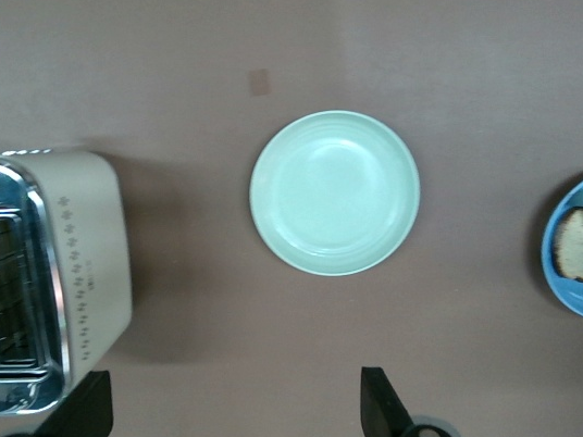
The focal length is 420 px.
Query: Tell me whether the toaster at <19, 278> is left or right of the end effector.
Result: left
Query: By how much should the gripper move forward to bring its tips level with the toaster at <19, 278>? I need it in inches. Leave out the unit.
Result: 8.7
